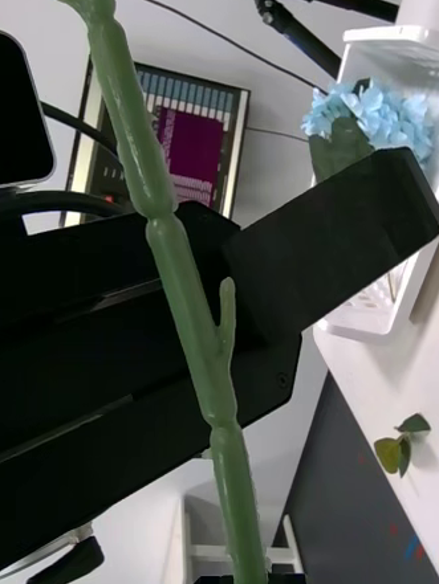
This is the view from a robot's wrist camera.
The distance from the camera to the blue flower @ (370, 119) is 0.64 meters.
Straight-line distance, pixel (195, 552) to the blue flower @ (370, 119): 2.81 meters.
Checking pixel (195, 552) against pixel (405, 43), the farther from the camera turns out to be pixel (195, 552).
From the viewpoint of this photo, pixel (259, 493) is 3.19 meters away.
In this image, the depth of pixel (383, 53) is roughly 0.73 meters.
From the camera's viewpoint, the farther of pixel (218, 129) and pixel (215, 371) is pixel (218, 129).
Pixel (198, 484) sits 3.05 meters from the camera.
